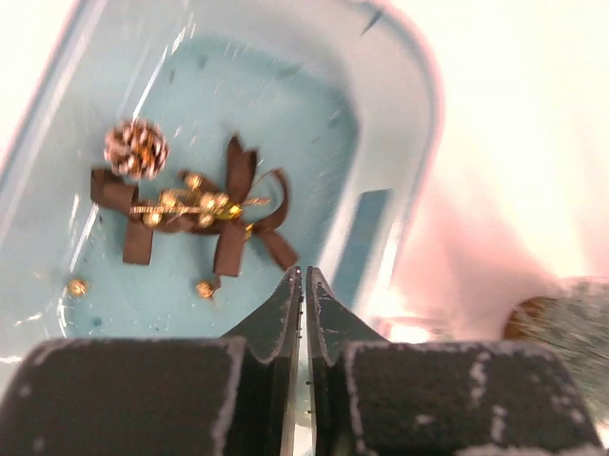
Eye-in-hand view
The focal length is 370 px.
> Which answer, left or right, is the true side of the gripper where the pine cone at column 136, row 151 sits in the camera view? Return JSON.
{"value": "left"}
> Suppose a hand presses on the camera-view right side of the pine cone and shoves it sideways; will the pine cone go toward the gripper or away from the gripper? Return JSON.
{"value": "away from the gripper"}
